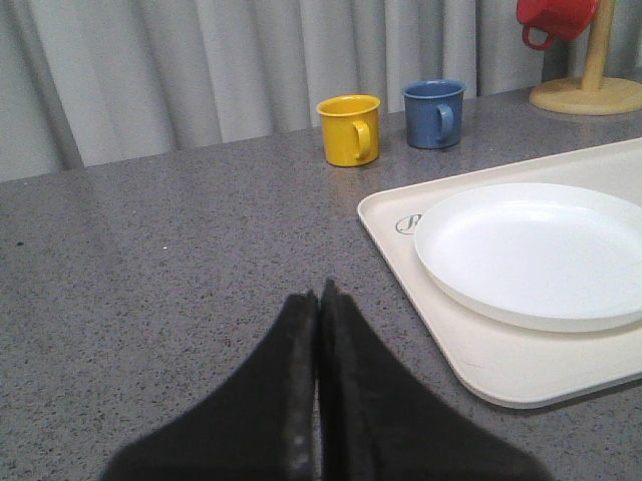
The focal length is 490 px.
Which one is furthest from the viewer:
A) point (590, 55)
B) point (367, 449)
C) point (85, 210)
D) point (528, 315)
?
point (590, 55)

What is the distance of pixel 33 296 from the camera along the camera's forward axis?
43.1cm

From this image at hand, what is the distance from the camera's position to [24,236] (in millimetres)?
535

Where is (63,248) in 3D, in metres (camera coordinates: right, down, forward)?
(-0.262, 0.030, 0.503)

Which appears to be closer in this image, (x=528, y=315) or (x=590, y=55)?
(x=528, y=315)

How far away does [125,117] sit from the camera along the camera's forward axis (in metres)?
0.691

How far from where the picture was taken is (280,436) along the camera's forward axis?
6.3cm

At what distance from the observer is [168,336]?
1.181ft

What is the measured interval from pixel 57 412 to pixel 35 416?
14 millimetres

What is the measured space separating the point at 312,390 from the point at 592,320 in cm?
27.1

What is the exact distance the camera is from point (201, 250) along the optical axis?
0.466m

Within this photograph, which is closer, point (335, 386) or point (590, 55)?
point (335, 386)

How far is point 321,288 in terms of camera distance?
0.398m

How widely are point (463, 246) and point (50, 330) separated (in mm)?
337

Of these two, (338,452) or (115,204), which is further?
(115,204)

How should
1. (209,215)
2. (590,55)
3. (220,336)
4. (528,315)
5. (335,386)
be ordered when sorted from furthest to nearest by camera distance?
(590,55) → (209,215) → (220,336) → (528,315) → (335,386)

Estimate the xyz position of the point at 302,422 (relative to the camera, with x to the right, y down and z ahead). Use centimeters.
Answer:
(-0.3, 2.8, 6.8)

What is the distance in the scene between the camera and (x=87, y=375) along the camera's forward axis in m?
0.336

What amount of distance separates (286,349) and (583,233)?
0.385m

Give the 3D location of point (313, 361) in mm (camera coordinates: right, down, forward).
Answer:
(-2, 28, 96)

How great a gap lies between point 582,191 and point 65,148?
665 millimetres

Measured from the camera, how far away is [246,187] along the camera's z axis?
582mm

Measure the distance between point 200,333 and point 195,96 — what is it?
17.63 inches
